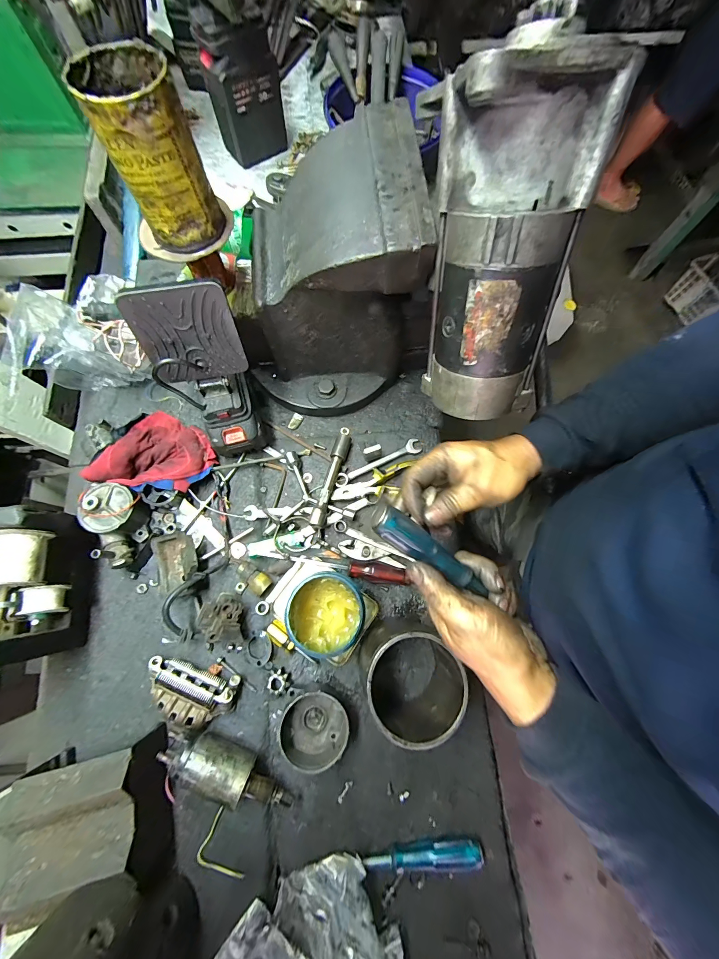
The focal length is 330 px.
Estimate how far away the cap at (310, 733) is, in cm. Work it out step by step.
Edge pixels: (314, 692), (314, 774)
Actual size parallel to the image plane ≈ 10.1 cm
Apparent size = 774 - 692 = 82 px
Depth = focal length · actual size / apparent size = 330 · 10.1 / 82 = 40.6 cm
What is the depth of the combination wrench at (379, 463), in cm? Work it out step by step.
Edge pixels: (337, 483), (420, 443)
Actual size parallel to the image plane ≈ 14.2 cm
Apparent size = √((420 - 337)² + (483 - 443)²) = 92 px
Depth = focal length · actual size / apparent size = 330 · 14.2 / 92 = 50.9 cm
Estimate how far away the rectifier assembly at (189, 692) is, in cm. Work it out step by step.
Edge pixels: (150, 687), (240, 687)
Actual size parallel to the image plane ≈ 11.2 cm
Apparent size = 240 - 150 = 90 px
Depth = focal length · actual size / apparent size = 330 · 11.2 / 90 = 41.1 cm
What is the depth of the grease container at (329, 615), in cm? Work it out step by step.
Edge pixels: (327, 572), (327, 659)
Actual size parallel to the image plane ≈ 10.8 cm
Apparent size = 659 - 572 = 87 px
Depth = focal length · actual size / apparent size = 330 · 10.8 / 87 = 41.0 cm
